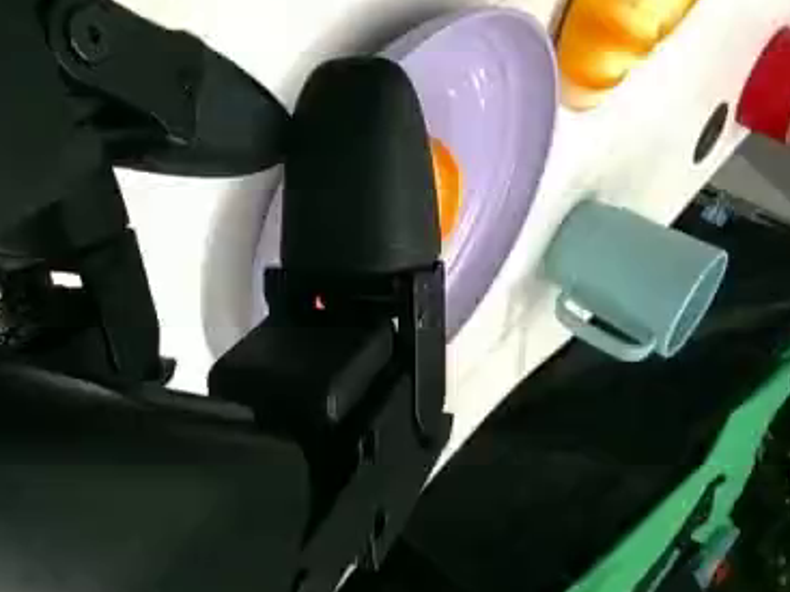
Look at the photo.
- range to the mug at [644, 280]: 52.7 cm.
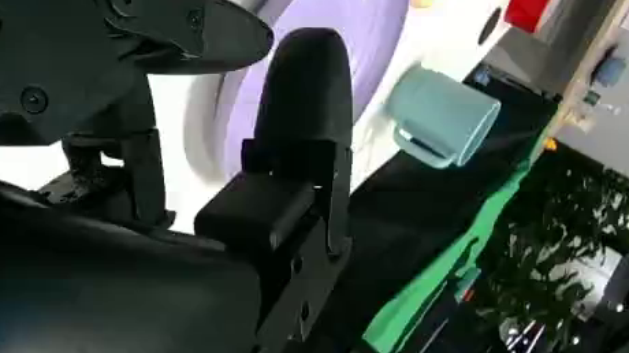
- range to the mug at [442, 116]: 53.9 cm.
